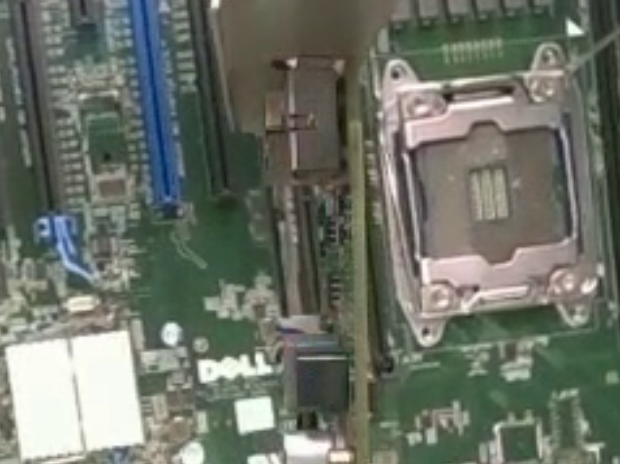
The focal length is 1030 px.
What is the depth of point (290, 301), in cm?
37.3
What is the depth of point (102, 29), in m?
0.36
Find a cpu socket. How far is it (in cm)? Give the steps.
Position in the image: (491, 225)
Edges: (474, 80), (500, 308)
Apparent size = sqrt((500 - 474)**2 + (308 - 80)**2) = 229 px
Actual size ~ 8.2 cm
Depth = focal length * actual size / apparent size = 1030 * 8.2 / 229 = 36.9 cm
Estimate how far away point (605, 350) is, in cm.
38.0
